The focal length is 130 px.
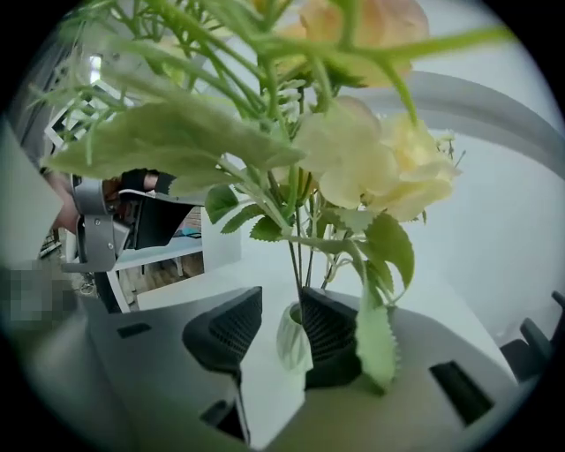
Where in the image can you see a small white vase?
(290, 340)

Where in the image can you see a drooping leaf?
[377, 340]

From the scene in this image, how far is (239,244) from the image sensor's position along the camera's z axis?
57.8cm

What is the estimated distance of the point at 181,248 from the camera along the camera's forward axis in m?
0.771
